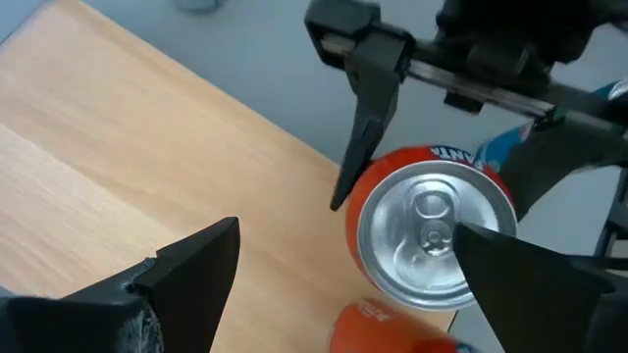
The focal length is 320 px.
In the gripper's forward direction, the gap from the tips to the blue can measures 18.7 cm.
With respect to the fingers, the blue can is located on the right.
